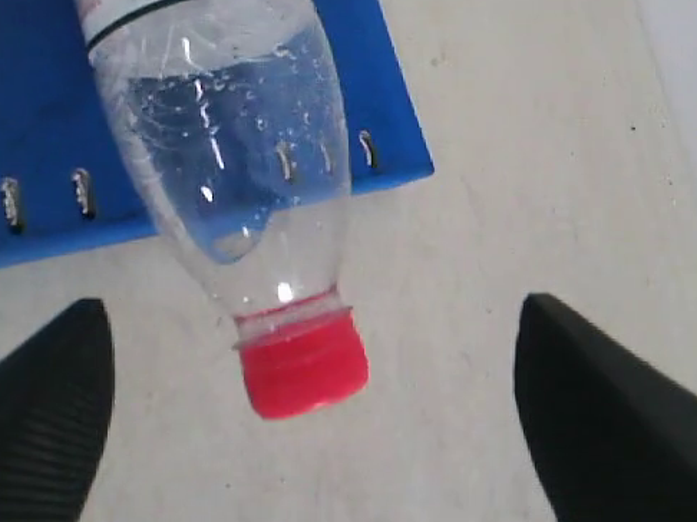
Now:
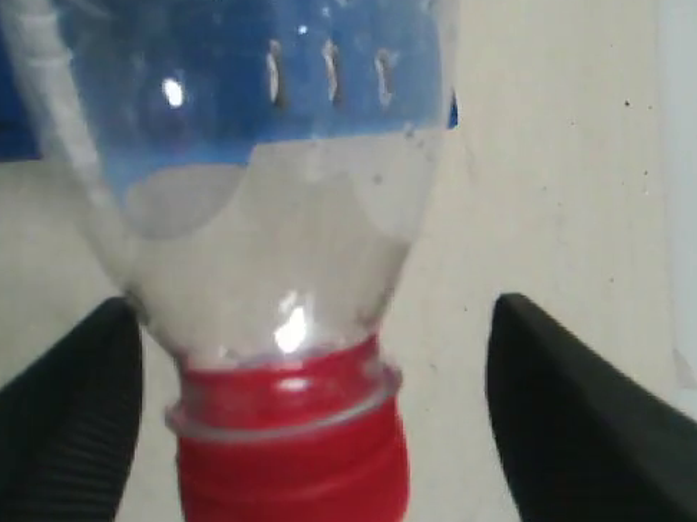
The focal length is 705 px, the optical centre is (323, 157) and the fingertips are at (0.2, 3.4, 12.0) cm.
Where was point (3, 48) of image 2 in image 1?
[129, 177]
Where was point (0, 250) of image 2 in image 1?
[143, 291]
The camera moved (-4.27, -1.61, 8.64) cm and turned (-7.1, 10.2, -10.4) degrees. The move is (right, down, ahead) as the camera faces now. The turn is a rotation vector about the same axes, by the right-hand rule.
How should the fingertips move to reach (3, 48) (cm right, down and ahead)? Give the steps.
Same point in image 1: (129, 177)
Lens distortion: small, but the point shifts too little to triangulate reliably
Depth ≈ 11.2 cm
Right of the camera = (x - centre x) · depth / focal length = (3 - 323) · 11.2 / 705 = -5.1 cm
Down from the camera = (y - centre y) · depth / focal length = (48 - 157) · 11.2 / 705 = -1.7 cm
From the fingertips = (right, down, depth) - fingertips = (-5.1, -1.7, 11.2) - (0.2, 3.4, 12.0) = (-5.3, -5.1, -0.8) cm
Between the fingers? no
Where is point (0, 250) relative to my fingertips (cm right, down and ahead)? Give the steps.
Same point in image 1: (143, 291)
Lens distortion: small
Without the rotation = (143, 291) rotated by (7.1, -10.2, 10.4) degrees = (-10, 160)
Parallax in y = 160 - 250 = -90 px
Pixels from centre = 160 - 157 = 3 px
Depth = (focal length · move down - pixels from centre · move ahead) / parallax = (705 · (-1.61) - 3 · 8.64) / (-90) = (-1135.05 - 25.92) / (-90) = -1160.97 / (-90) = 12.9 cm
Right of the camera = (x - centre x) · depth / focal length = (0 - 323) · 12.9 / 705 = -5.9 cm
Down from the camera = (y - centre y) · depth / focal length = (250 - 157) · 12.9 / 705 = 1.7 cm
From the fingertips = (right, down, depth) - fingertips = (-5.9, 1.7, 12.9) - (0.2, 3.4, 12.0) = (-6.1, -1.7, 0.9) cm
Between the fingers? no
